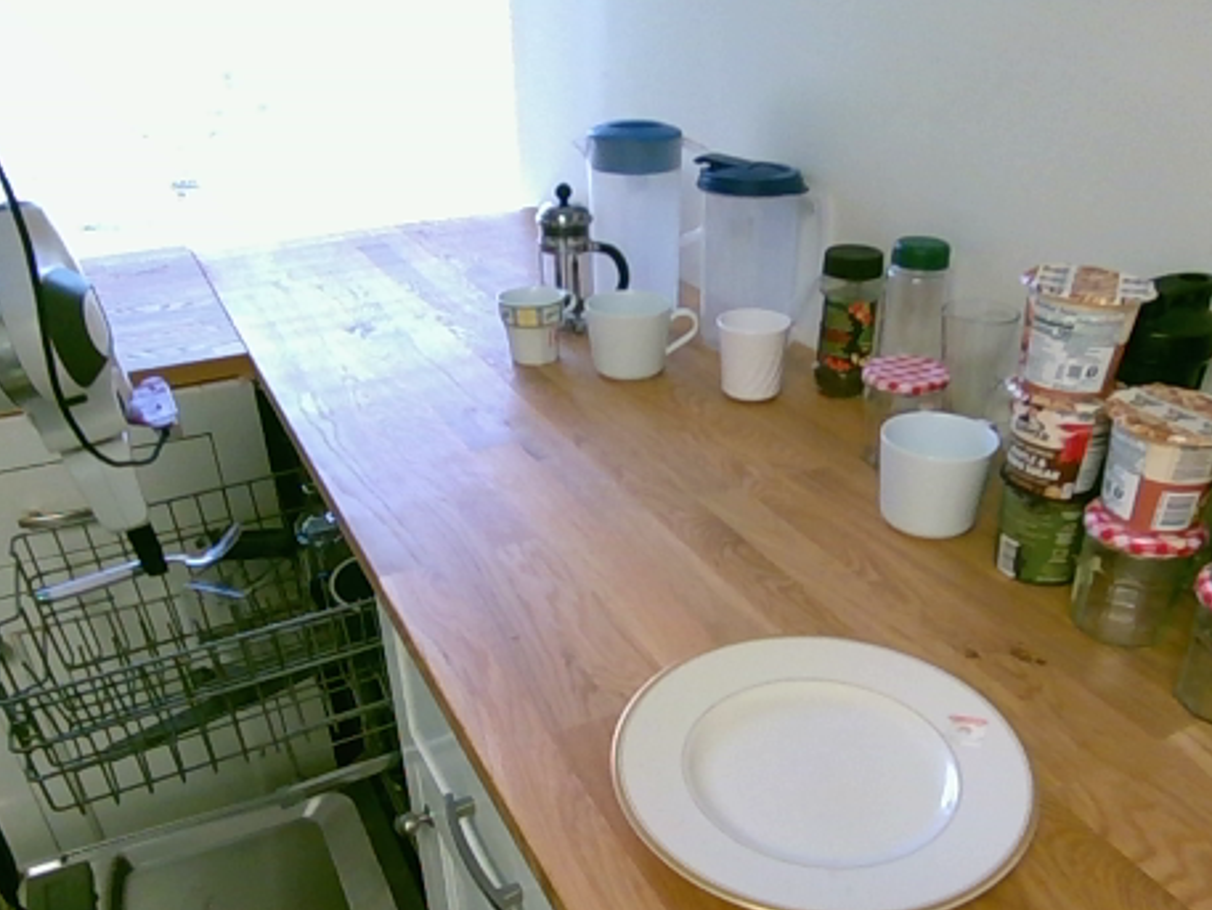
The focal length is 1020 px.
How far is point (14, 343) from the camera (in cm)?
73.8
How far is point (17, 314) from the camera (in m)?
0.736
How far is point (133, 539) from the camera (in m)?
0.975
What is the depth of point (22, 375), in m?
0.753
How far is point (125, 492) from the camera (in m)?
0.866
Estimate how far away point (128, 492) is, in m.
0.867
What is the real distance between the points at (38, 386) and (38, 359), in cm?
2.5
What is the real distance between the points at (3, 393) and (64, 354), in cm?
5.6
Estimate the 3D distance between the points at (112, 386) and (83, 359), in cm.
9.4
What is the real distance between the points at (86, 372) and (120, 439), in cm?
8.2
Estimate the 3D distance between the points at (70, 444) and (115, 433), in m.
0.035
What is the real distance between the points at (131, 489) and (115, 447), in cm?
3.7
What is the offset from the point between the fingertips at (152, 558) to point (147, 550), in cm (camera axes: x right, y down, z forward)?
0.4, -0.7, -1.9
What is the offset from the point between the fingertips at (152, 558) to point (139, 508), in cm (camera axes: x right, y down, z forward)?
5.4, -3.9, -13.2
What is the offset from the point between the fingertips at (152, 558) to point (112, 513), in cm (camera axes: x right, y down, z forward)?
3.6, -3.4, -14.1
